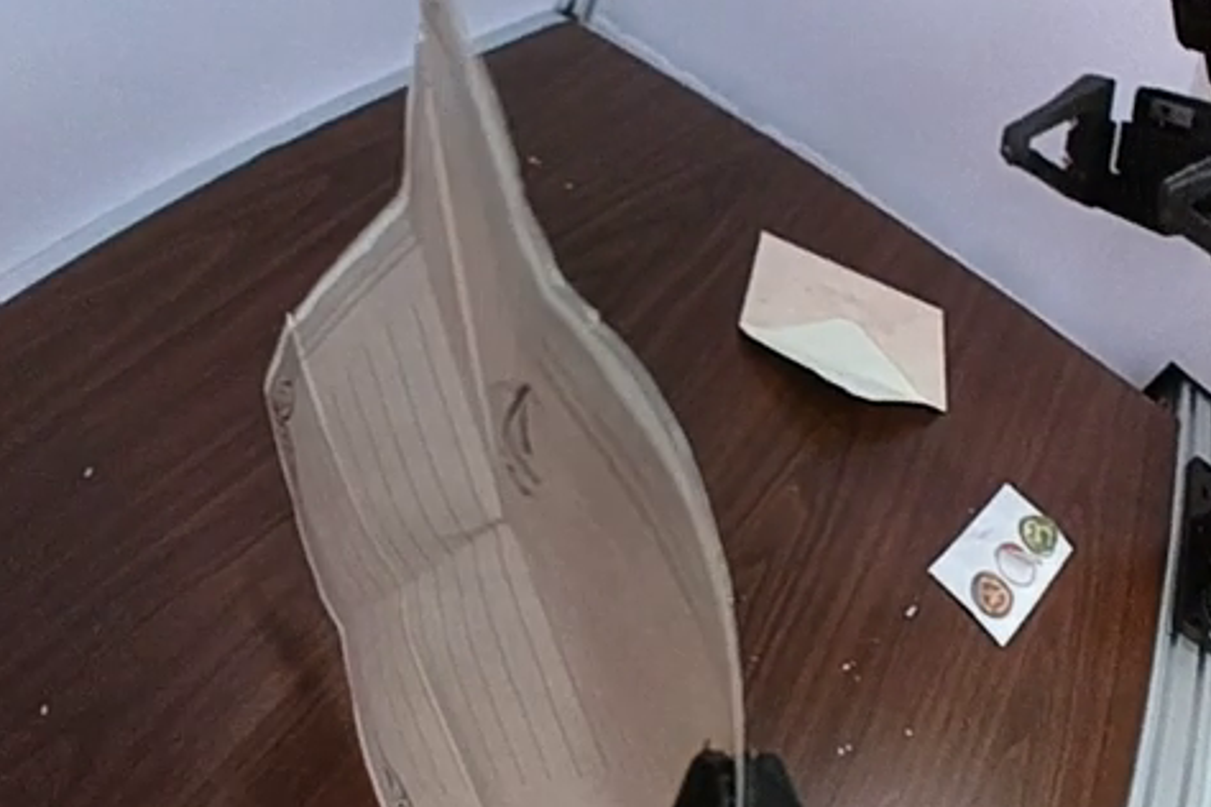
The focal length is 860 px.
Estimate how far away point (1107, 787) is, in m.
0.434
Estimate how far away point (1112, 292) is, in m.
0.760
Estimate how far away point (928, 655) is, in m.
0.460
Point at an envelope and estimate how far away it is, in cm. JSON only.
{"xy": [844, 325], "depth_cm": 62.6}
